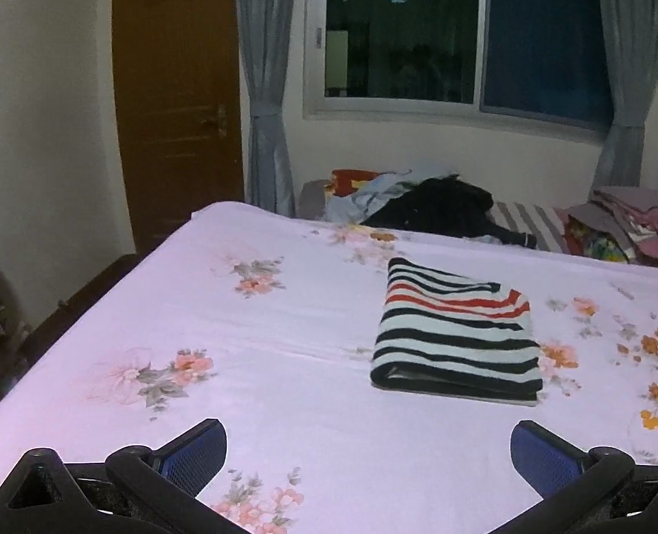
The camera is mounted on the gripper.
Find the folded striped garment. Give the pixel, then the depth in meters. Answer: <455, 333>, 0.55 metres
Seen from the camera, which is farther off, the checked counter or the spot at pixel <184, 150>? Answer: This photo doesn't show any checked counter.
